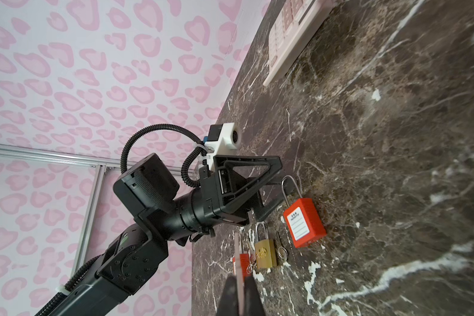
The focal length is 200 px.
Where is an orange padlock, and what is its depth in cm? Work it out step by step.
Location: (303, 221)
Opposite edges: (283, 216), (313, 203)
Size in the image = √((313 - 283)² + (216 - 203)²) = 33 px
Real size ≈ 4.1 cm
Depth = focal length × real size / size in the image = 200 × 4.1 / 33 = 24.8 cm
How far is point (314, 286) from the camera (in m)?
0.242
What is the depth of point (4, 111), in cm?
64.5
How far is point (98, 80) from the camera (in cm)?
58.6
